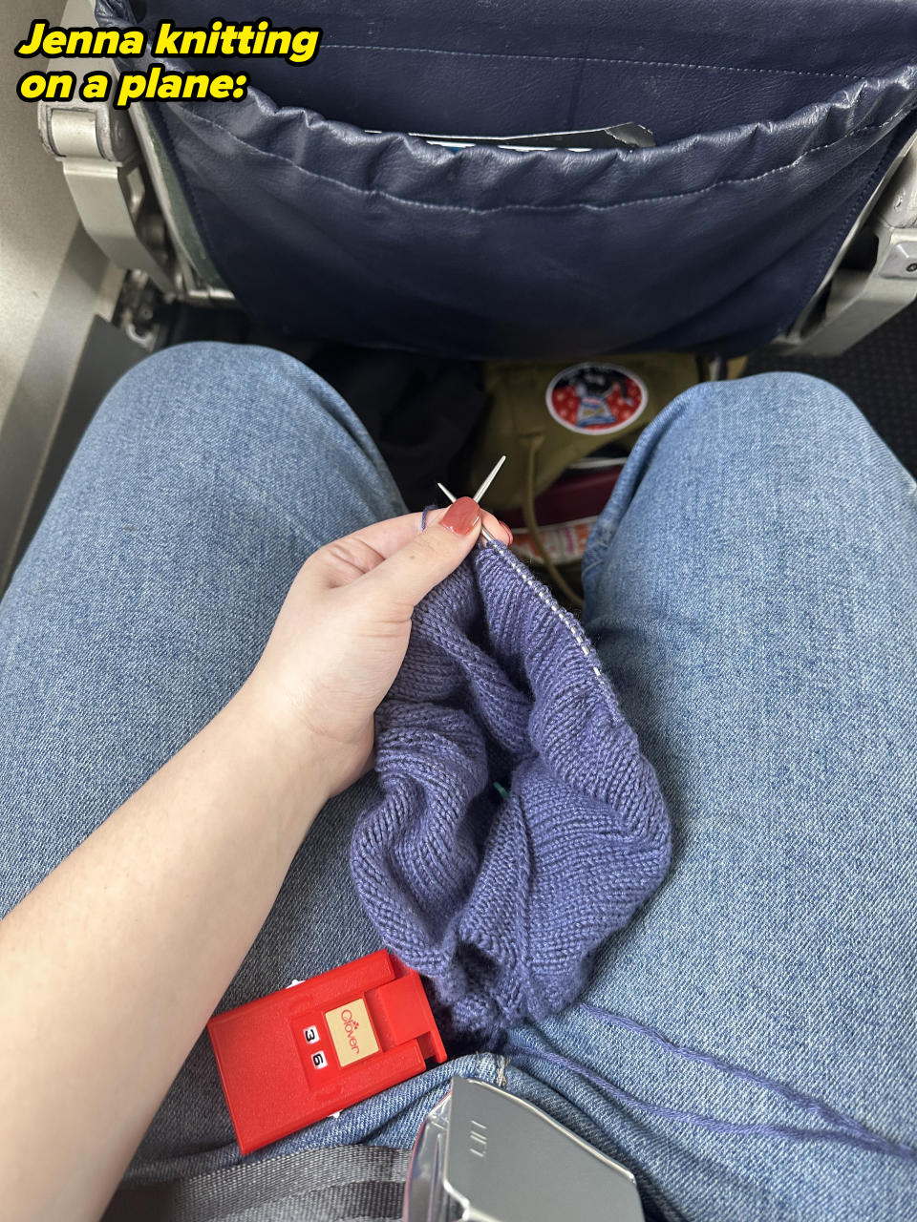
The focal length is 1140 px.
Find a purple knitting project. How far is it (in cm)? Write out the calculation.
Location: (505, 801)
Endpoints: (498, 544), (509, 1024)
Apparent span = √((509 − 498)² + (1024 − 544)²) = 480 px
Physical span ≈ 18.0 cm
Distance from the camera = focal length × physical span / apparent span = 1140 × 18.0 / 480 = 42.8 cm
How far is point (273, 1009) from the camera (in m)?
0.43
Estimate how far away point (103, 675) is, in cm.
46.9
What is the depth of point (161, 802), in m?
0.40
